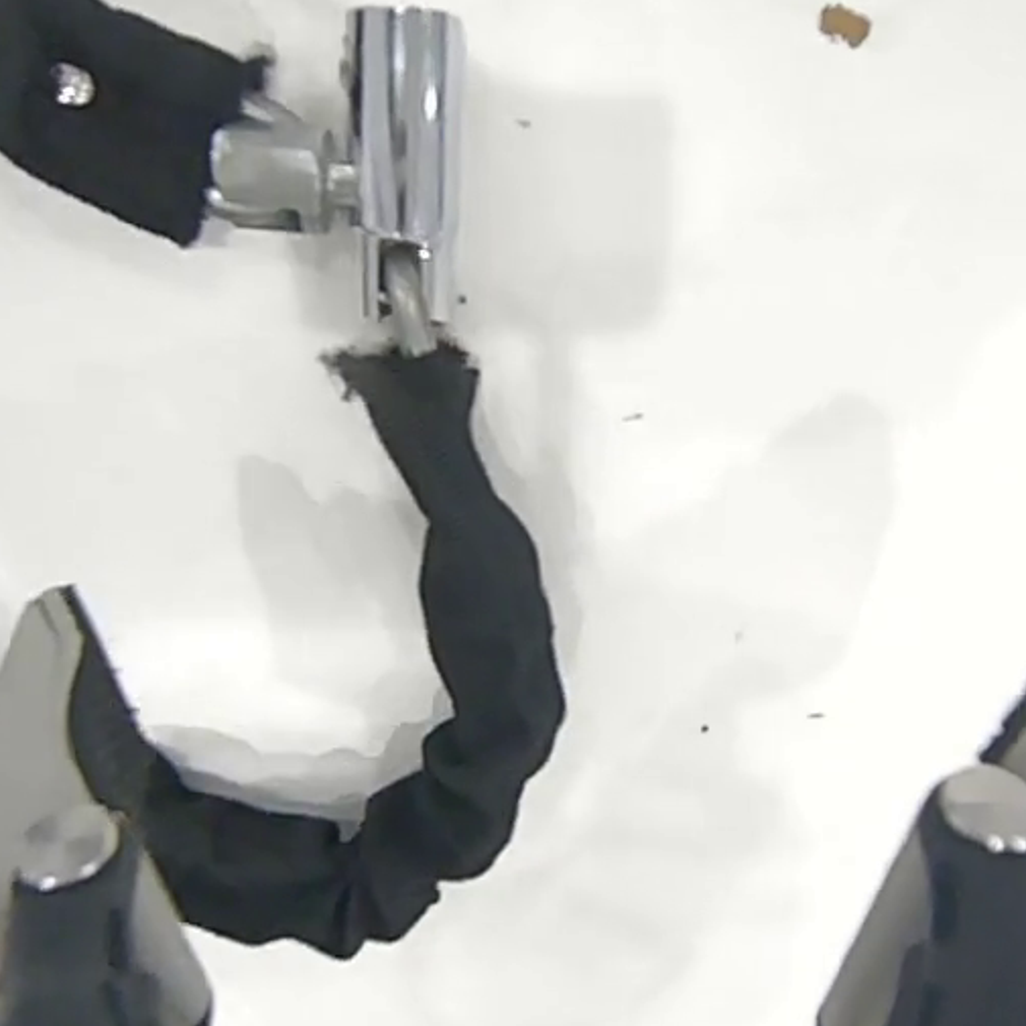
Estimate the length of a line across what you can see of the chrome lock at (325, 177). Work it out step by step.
Physical size ≈ 4.0 cm
Opposite edges: (212, 174), (458, 182)
Size in pixels = √((458 - 212)² + (182 - 174)²) = 246 px
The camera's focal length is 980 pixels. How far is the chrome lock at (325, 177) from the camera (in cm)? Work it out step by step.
Depth = focal length × physical size / size in pixels = 980 × 4.0 / 246 = 15.9 cm
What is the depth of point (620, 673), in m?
0.204
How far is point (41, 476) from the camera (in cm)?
18.6
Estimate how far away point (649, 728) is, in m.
0.209
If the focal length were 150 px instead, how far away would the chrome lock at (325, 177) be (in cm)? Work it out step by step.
Depth = focal length × physical size / size in pixels = 150 × 4.0 / 246 = 2.4 cm
